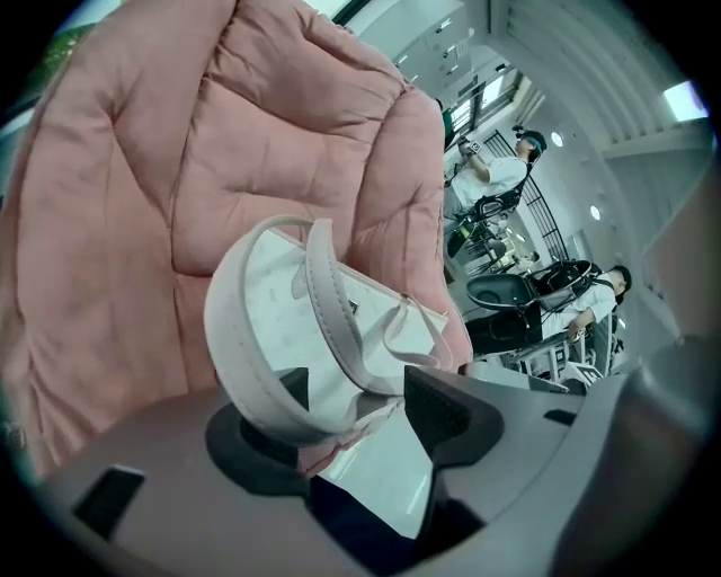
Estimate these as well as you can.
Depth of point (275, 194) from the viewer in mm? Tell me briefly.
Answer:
Point (275, 194) sits about 292 millimetres away.
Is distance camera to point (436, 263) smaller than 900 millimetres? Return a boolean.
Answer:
true
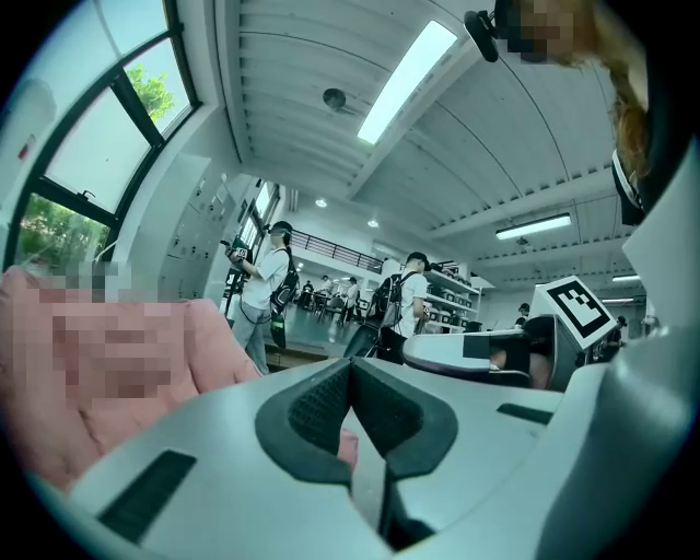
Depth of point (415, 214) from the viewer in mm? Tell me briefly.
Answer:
Point (415, 214) sits about 3101 millimetres away.
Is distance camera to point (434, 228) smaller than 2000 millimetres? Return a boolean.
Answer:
false
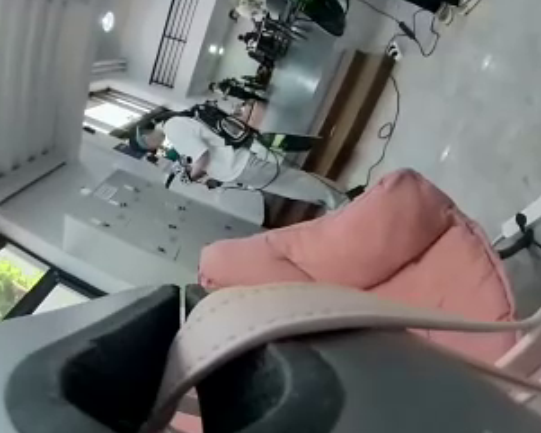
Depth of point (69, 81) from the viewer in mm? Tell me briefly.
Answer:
Point (69, 81) sits about 2164 millimetres away.
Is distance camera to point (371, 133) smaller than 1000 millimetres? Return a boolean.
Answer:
false
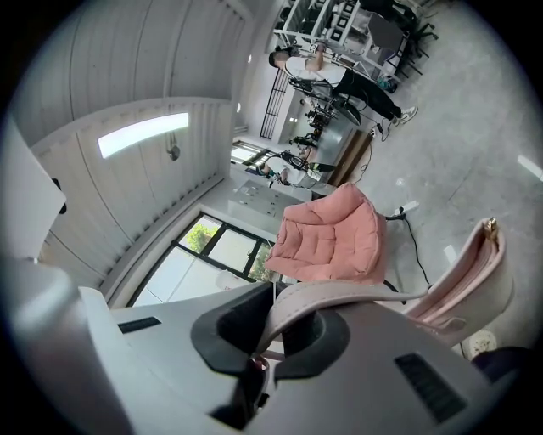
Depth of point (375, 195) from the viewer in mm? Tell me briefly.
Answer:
Point (375, 195) sits about 1278 millimetres away.
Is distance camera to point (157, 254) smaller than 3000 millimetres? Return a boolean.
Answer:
true
